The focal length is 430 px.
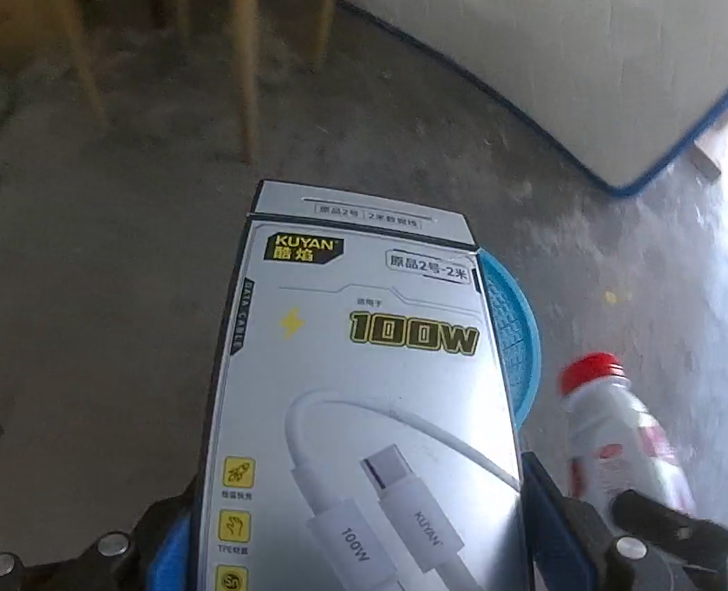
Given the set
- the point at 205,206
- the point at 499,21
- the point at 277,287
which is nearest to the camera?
the point at 277,287

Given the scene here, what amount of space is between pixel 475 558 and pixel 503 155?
894 mm

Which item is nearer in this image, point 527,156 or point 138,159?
point 138,159

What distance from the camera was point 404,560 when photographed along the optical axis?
0.079m

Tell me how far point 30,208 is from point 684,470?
1.384m

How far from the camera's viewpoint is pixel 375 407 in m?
0.102

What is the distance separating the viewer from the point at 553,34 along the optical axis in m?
0.715

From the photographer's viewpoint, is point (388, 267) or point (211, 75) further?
point (211, 75)

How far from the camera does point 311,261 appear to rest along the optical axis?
0.129 meters

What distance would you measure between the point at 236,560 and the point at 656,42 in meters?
0.940

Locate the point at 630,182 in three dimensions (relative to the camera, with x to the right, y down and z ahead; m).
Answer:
(0.597, -0.276, 0.810)

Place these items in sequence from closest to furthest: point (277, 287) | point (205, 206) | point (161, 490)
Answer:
point (277, 287)
point (161, 490)
point (205, 206)

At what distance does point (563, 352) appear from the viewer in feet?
2.207

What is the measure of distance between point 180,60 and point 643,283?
116.0 centimetres

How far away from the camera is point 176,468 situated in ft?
1.647

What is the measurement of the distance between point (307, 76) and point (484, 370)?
3.016ft

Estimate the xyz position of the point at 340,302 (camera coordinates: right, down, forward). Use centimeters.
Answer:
(-0.7, 0.2, 12.1)

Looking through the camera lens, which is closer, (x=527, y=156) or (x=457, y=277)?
(x=457, y=277)

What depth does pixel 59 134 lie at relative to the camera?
71.5cm

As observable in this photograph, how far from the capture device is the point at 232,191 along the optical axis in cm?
70.0

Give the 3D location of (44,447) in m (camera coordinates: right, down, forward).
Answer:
(-0.474, 0.204, 0.468)

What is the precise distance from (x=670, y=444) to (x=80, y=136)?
134.9cm

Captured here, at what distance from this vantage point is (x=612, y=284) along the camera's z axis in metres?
0.760
